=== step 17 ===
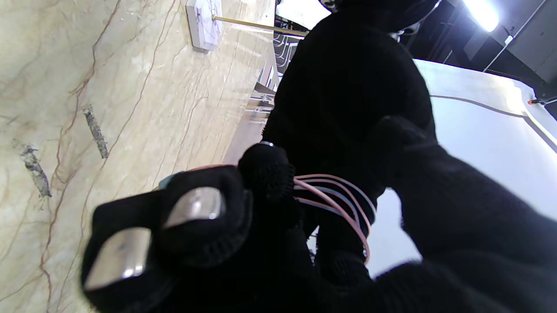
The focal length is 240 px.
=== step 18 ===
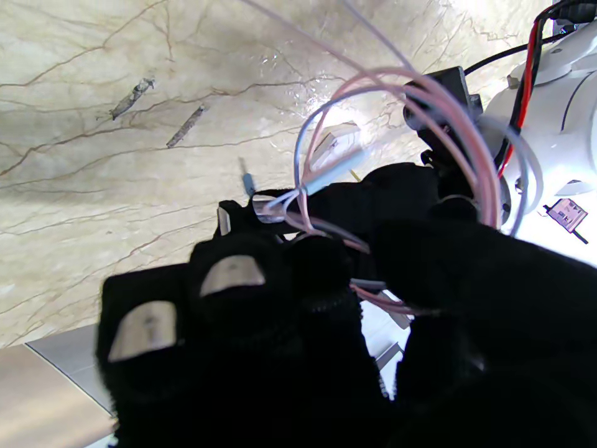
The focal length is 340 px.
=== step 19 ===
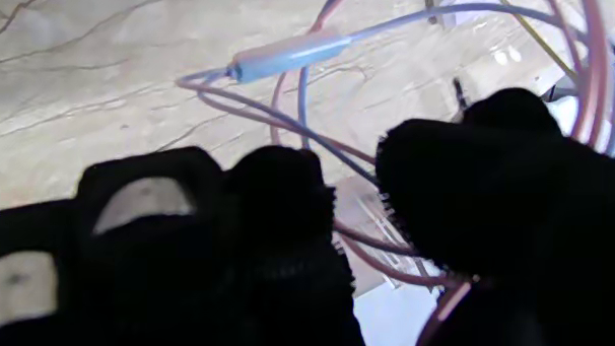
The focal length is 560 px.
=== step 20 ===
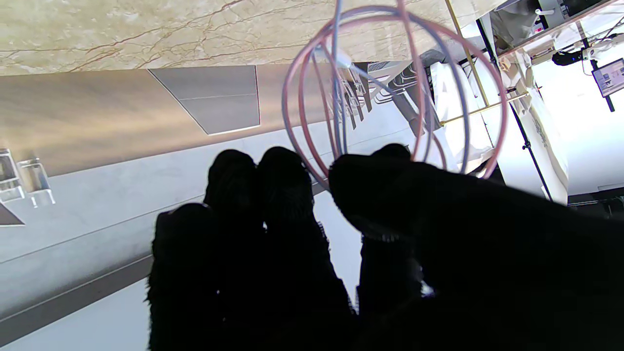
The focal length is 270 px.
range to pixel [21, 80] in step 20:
13.1 in
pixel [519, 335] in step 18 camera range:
2.1 in
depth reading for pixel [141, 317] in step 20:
14.6 in
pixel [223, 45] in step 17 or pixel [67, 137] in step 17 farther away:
pixel [223, 45] in step 17
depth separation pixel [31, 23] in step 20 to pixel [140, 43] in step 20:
3.5 in
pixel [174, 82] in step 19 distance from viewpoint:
13.0 in
